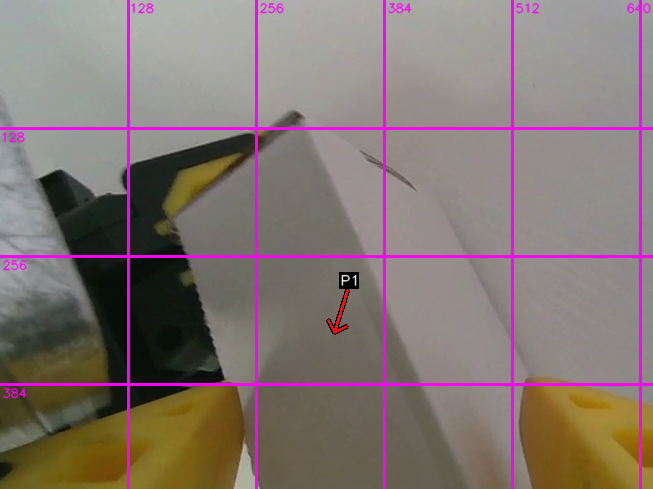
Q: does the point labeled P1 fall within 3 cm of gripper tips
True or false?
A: True.
